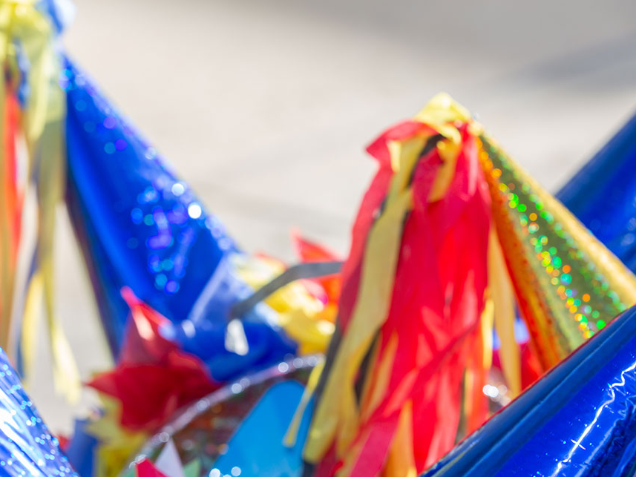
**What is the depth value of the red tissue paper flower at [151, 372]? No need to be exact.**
37 in

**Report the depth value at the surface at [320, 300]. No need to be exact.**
39 in

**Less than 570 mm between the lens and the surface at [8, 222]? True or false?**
False

